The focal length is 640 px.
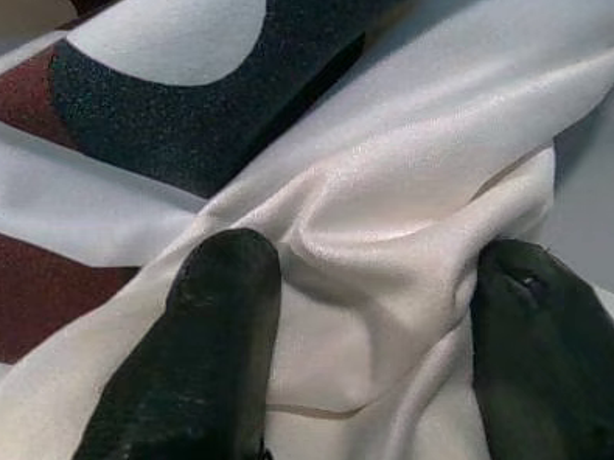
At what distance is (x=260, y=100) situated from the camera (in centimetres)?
10.4

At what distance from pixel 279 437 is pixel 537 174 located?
0.057 meters

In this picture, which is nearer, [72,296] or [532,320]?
[532,320]

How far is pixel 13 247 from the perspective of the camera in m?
0.110

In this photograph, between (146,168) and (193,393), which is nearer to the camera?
(193,393)

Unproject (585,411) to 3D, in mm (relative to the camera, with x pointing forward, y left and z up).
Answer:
(64, -29, -19)

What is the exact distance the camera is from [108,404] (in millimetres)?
72

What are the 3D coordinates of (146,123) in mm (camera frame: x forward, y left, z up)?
(103, 26, 17)

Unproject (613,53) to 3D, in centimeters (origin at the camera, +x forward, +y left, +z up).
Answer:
(9.7, -4.9, 2.8)

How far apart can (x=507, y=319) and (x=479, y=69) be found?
0.040 meters

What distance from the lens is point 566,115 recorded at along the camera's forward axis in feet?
0.315

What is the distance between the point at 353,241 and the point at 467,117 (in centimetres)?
2.5

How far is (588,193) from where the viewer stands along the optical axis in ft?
0.393

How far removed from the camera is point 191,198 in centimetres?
10.8

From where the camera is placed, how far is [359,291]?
91 millimetres

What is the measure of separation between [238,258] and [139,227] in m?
0.028

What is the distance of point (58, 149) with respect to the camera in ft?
0.350

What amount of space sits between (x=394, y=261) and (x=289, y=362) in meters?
0.022

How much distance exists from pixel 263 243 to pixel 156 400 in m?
0.036

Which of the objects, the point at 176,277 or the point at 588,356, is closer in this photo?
the point at 588,356

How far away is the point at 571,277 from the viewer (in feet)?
0.256

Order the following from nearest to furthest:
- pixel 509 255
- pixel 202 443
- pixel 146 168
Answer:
1. pixel 202 443
2. pixel 509 255
3. pixel 146 168

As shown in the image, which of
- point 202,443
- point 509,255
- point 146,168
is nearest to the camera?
point 202,443
